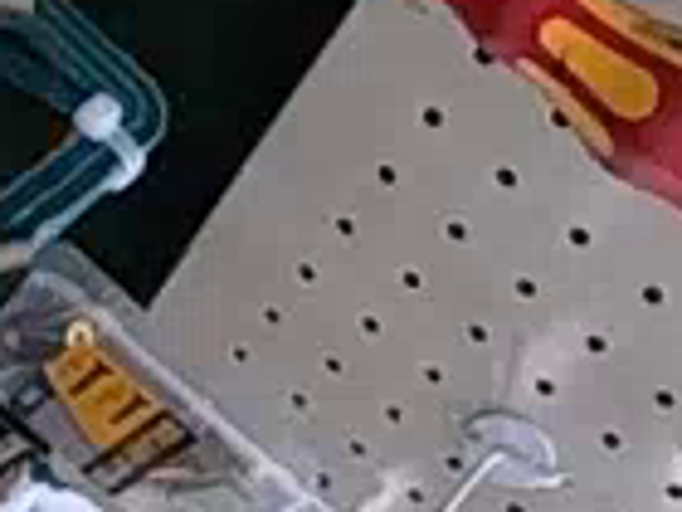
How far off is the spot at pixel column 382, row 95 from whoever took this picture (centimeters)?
Depth: 32.7 cm.
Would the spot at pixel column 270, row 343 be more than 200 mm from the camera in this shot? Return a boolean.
true
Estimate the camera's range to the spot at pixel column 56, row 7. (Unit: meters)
0.234 m, roughly.
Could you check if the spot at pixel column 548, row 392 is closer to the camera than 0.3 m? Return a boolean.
false
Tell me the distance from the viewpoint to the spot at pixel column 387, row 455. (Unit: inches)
Roughly 16.6 in.
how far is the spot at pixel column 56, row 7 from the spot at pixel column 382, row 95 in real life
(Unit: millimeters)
About 120 mm apart.
